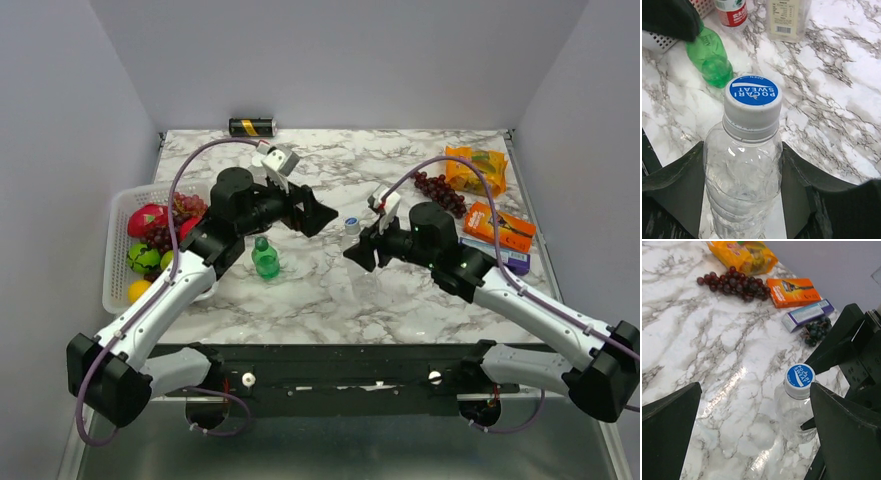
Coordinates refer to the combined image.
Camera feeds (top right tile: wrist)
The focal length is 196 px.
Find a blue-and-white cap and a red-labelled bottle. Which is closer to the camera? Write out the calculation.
Blue-and-white cap: pixel (752, 97), depth ≈ 9.2 cm
Red-labelled bottle: pixel (731, 12), depth ≈ 38.2 cm
Depths: 9.2 < 38.2
Answer: blue-and-white cap
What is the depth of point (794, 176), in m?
0.093
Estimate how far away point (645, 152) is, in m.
0.382
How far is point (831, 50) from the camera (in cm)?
39.4
